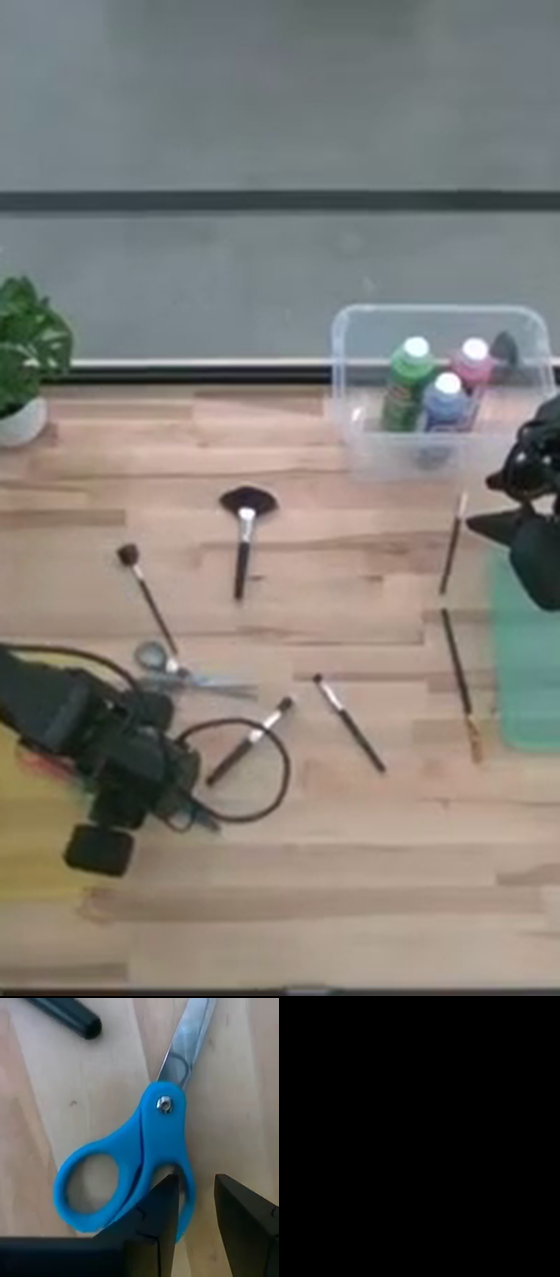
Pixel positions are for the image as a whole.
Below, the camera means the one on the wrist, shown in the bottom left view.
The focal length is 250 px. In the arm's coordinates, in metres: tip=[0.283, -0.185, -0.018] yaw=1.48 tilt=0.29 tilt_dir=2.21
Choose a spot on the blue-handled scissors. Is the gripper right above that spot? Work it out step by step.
Blue-handled scissors: at (135, 1164)
Where the gripper would land: (198, 1184)
Error right in the picture ≈ -0.027 m
Error up in the picture ≈ 0.012 m
Picture right, in the arm's axes = (cos(yaw), sin(yaw)) = (cos(1.48), sin(1.48)) = (0.091, 0.996)
Picture up, in the arm's axes = (-sin(yaw), cos(yaw)) = (-0.996, 0.091)
Move = error right × picture right + error up × picture up = -0.027 × (0.091, 0.996) + 0.012 × (-0.996, 0.091) = (-0.014, -0.026) m
Goal = tip + move = (0.283, -0.185) + (-0.014, -0.026) = (0.269, -0.211) m
Length of the move = √((-0.014)² + (-0.026)²) = 0.030 m
Lined up (within 0.02 m)? 0.030 ≥ 0.02, so no
